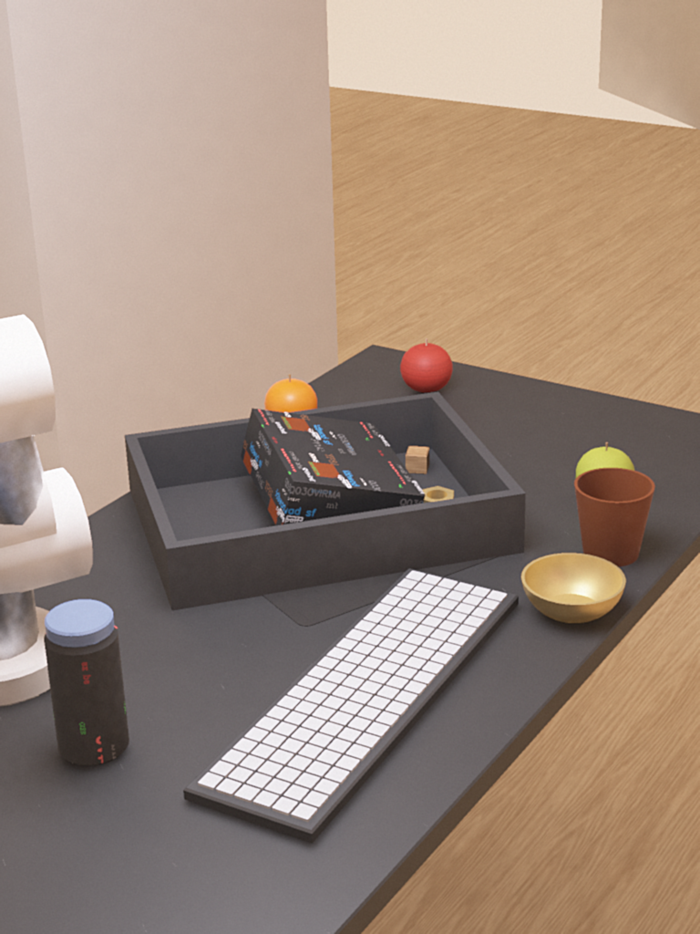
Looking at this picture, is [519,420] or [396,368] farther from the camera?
[396,368]

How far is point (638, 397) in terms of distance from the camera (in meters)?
3.758

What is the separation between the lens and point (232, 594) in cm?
167.7

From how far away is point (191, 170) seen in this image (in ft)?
9.044

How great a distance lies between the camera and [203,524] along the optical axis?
183.3 centimetres

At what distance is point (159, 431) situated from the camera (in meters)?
1.899

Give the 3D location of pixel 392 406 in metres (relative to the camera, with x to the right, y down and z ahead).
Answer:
(0.053, -0.076, 1.962)

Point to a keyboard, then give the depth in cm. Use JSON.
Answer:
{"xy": [352, 706], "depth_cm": 146.6}

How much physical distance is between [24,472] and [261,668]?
313 millimetres

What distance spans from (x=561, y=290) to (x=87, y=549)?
312.2 centimetres

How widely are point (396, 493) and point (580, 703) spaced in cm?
100.7

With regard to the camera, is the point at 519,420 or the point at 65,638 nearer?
the point at 65,638

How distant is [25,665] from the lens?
4.963ft

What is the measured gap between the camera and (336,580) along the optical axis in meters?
1.706

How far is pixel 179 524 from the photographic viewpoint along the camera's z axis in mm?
1834

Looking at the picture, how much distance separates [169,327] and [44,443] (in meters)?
0.328

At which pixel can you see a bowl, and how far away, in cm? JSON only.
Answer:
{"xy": [572, 586], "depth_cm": 167.1}

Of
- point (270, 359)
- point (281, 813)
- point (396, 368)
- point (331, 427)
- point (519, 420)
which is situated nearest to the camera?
point (281, 813)

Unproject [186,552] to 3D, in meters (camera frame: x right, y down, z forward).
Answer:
(-0.171, 0.089, 1.641)
